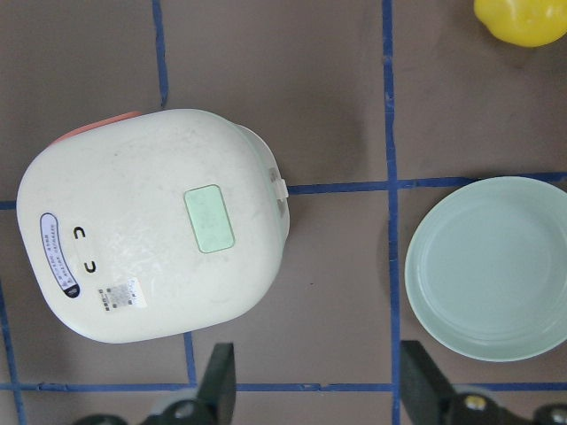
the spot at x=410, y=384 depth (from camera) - 5.5 inches
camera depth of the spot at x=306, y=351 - 19.2 inches
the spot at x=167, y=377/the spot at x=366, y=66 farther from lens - The spot at x=167, y=377
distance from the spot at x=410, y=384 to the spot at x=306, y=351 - 14.4 inches
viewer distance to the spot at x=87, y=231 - 11.3 inches
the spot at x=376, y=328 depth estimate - 18.7 inches
